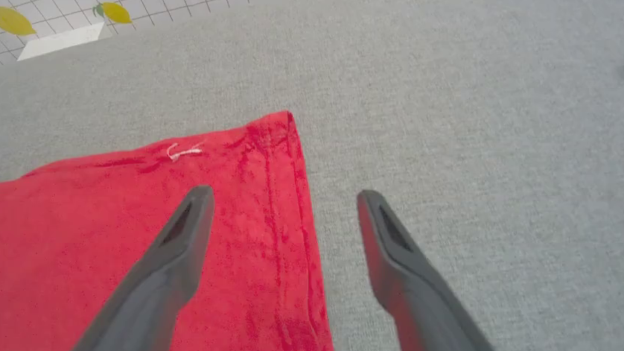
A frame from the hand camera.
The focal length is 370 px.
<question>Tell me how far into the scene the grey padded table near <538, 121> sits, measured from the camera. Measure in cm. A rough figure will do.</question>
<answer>Looks like 24 centimeters.</answer>
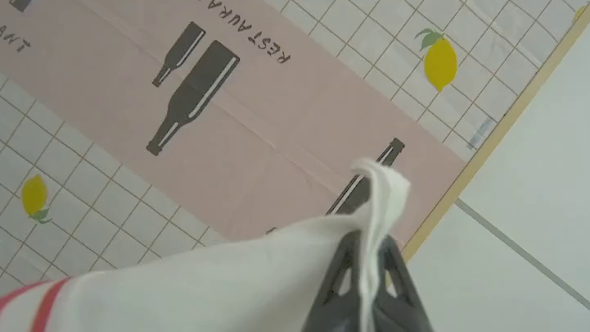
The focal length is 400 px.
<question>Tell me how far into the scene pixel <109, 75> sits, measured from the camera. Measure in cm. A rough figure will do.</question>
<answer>Looks like 60 centimeters.</answer>
